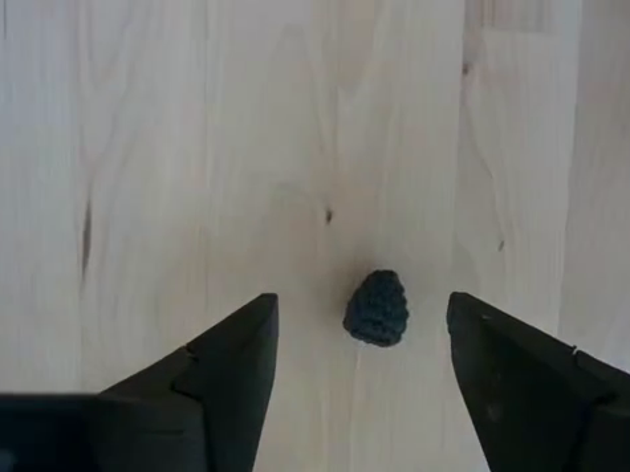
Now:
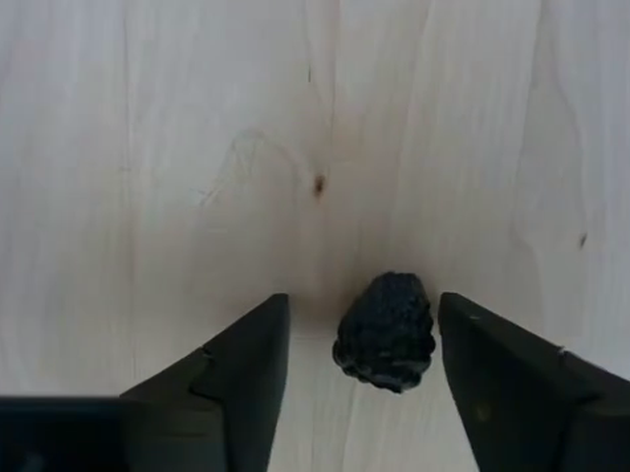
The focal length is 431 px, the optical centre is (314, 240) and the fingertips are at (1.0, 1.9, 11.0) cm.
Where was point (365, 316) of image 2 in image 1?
[362, 299]
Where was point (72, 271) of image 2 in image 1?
[165, 278]
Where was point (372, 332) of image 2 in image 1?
[367, 309]
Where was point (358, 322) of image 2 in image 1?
[358, 304]
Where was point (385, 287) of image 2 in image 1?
[375, 280]
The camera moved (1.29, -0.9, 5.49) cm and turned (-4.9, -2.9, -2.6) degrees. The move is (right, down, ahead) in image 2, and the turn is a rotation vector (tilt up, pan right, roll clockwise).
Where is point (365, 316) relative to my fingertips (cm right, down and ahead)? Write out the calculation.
Same point in image 1: (362, 299)
Lens distortion: small
Without the rotation = (362, 299) rotated by (4.9, 2.9, 2.6) degrees = (382, 265)
Shift in y = 265 - 316 = -51 px
Pixels from centre = 265 - 240 = 25 px
Depth = (focal length * move down - pixels from centre * move ahead) / shift = (431 * (-0.9) - 25 * 5.49) / (-51) = (-387.9 - 137.25) / (-51) = -525.15 / (-51) = 10.3 cm
Right of the camera = (x - centre x) * depth / focal length = (365 - 314) * 10.3 / 431 = 1.2 cm
Down from the camera = (y - centre y) * depth / focal length = (316 - 240) * 10.3 / 431 = 1.8 cm
From the fingertips = (right, down, depth) - fingertips = (1.2, 1.8, 10.3) - (1.0, 1.9, 11.0) = (0.2, -0.1, -0.7) cm
Between the fingers? yes
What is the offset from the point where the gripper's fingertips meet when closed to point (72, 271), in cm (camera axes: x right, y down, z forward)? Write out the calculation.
Same point in image 1: (165, 278)
Lens distortion: small
Without the rotation = (165, 278) rotated by (4.9, 2.9, 2.6) degrees = (189, 235)
Shift in x = 189 - 72 = 117 px
Pixels from centre = 189 - 314 = -125 px
Depth = (focal length * move right - pixels from centre * move ahead) / shift = (431 * 1.29 - (-125) * 5.49) / 117 = (555.99 - (-686.25)) / 117 = 1242.24 / 117 = 10.6 cm
Right of the camera = (x - centre x) * depth / focal length = (72 - 314) * 10.6 / 431 = -6.0 cm
Down from the camera = (y - centre y) * depth / focal length = (271 - 240) * 10.6 / 431 = 0.8 cm
From the fingertips = (right, down, depth) - fingertips = (-6.0, 0.8, 10.6) - (1.0, 1.9, 11.0) = (-7.0, -1.1, -0.4) cm
Between the fingers? no
